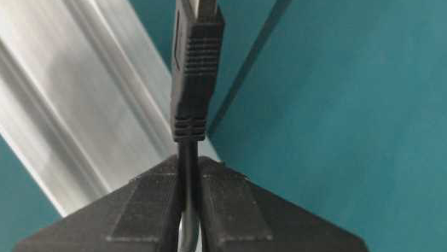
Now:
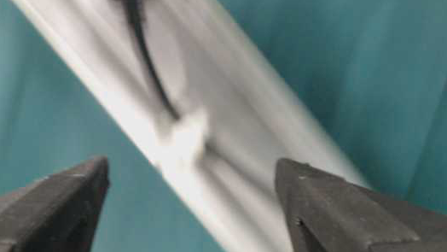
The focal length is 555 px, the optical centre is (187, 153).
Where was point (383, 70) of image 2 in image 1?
out of view
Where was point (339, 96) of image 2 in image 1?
out of view
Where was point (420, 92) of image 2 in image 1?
out of view
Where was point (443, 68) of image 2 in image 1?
out of view
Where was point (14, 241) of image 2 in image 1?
on the gripper
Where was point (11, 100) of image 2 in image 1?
out of view
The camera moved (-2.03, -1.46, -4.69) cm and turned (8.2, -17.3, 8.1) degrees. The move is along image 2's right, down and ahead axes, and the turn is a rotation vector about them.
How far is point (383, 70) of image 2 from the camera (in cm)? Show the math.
Same point in image 1: out of view, so can't triangulate
Estimated depth ≈ 26.1 cm
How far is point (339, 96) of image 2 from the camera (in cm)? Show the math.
Same point in image 1: out of view, so can't triangulate
Estimated depth ≈ 26.2 cm
